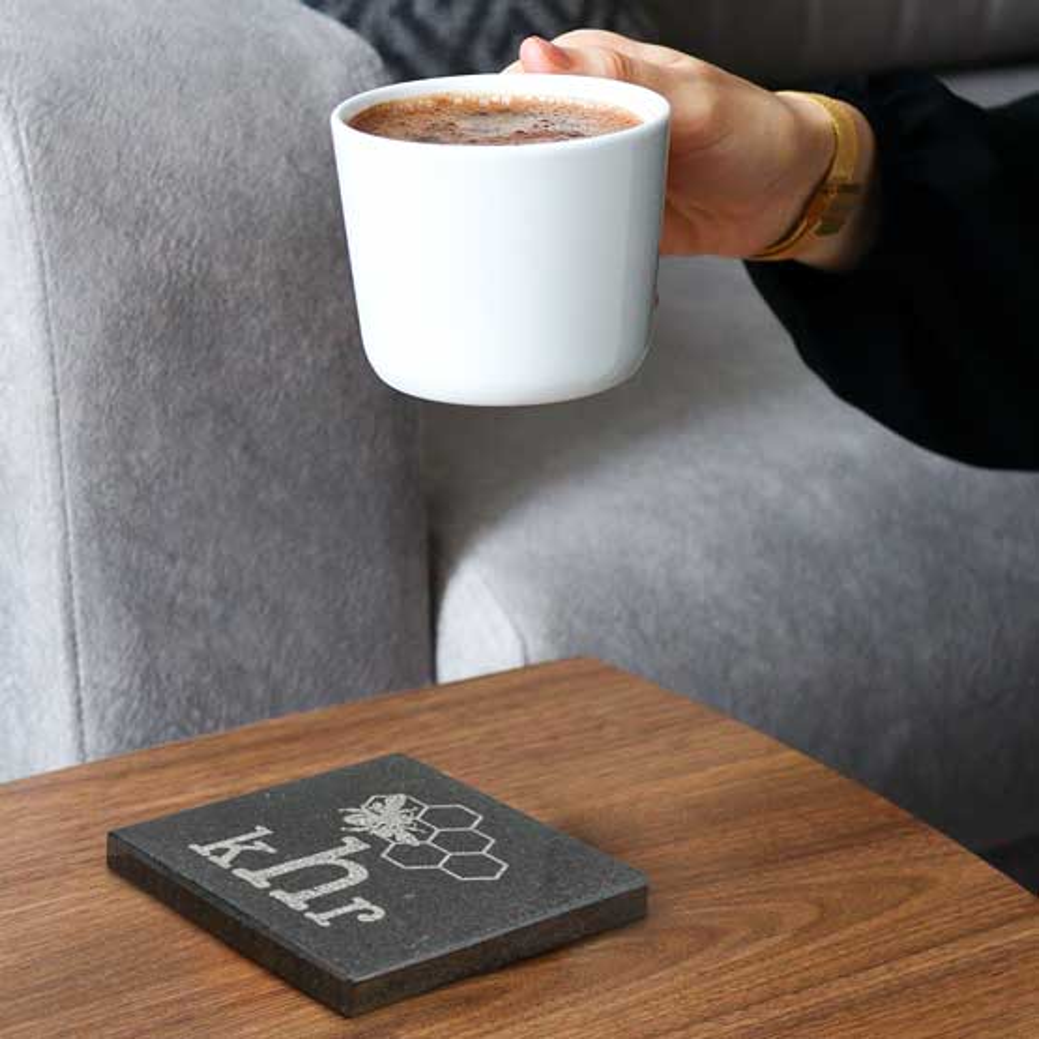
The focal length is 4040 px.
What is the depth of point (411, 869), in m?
1.123
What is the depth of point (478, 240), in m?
1.098
